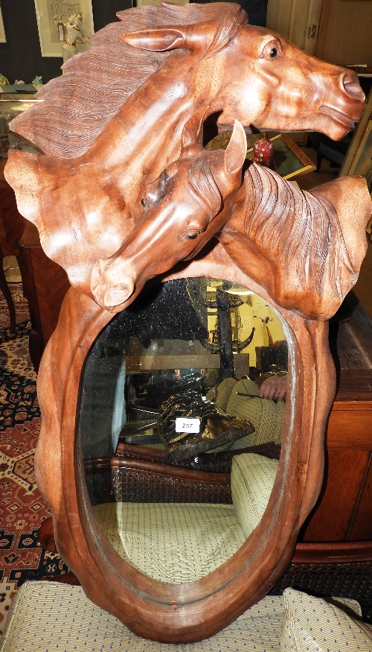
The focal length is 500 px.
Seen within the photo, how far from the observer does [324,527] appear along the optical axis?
0.93m

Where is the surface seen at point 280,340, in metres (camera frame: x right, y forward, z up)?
(0.13, 0.71, -0.02)

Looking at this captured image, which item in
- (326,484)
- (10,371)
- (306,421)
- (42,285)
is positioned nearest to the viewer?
(306,421)

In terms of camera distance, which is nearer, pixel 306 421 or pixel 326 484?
pixel 306 421

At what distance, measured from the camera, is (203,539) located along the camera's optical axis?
87 cm

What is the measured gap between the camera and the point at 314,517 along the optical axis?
907 mm

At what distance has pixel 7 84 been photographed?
3.20 metres

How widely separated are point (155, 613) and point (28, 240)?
43.9 inches

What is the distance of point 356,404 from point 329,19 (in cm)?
348

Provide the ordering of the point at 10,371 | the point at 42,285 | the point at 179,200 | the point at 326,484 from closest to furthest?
the point at 179,200, the point at 326,484, the point at 42,285, the point at 10,371

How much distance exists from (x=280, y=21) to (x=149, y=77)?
3.70 m

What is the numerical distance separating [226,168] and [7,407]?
5.86ft

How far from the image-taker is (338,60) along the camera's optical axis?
11.0ft

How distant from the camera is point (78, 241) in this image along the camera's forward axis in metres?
0.52

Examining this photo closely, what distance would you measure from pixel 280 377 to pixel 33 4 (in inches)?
131

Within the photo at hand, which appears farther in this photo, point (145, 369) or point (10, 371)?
point (10, 371)

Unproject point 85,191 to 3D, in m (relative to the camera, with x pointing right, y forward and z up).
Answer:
(-0.10, 0.51, 0.14)

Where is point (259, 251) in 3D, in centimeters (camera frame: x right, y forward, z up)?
(9, 59, 9)

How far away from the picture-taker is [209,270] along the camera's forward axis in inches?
25.9

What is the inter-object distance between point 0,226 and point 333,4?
276cm

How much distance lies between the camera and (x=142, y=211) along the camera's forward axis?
510 millimetres

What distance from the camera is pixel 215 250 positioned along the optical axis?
2.12ft

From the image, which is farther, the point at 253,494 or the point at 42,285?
the point at 42,285
